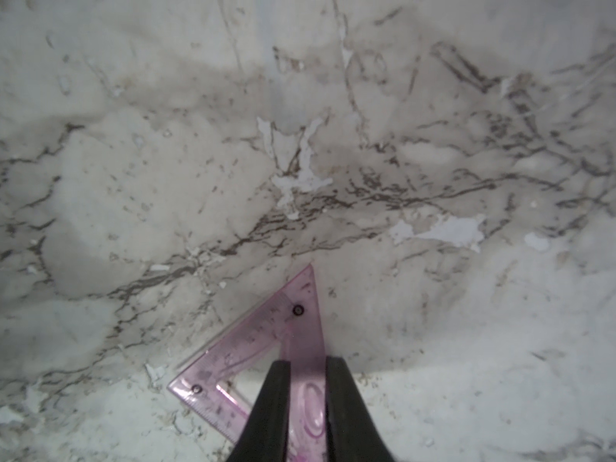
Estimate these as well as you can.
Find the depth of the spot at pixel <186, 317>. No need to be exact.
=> ~9cm
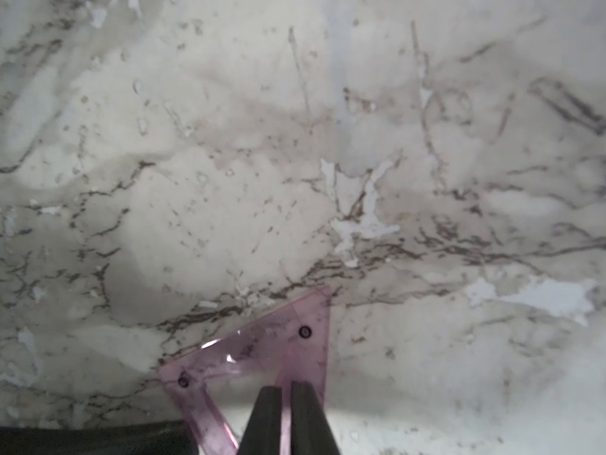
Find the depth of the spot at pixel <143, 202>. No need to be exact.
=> ~9cm
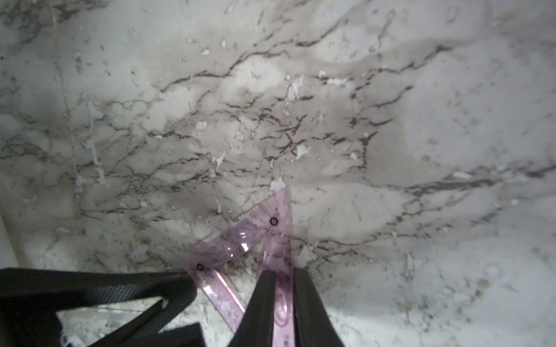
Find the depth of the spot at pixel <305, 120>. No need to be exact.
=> ~8cm
